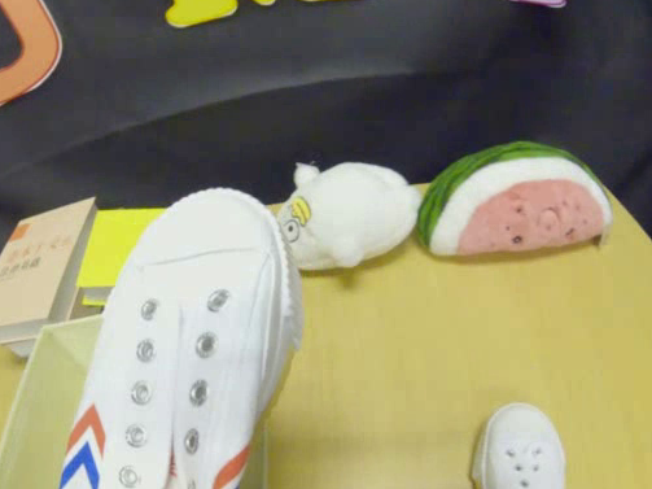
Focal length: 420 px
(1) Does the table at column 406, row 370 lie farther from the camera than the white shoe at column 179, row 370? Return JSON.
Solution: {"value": true}
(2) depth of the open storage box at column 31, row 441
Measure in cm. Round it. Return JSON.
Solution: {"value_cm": 27}
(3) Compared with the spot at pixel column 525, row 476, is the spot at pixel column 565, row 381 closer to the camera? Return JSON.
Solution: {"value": false}
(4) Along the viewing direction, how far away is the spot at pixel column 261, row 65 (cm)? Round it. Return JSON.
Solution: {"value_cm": 58}
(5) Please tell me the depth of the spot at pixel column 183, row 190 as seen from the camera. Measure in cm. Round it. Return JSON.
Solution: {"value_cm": 69}
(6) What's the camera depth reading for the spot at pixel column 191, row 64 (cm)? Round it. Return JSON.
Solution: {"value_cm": 55}
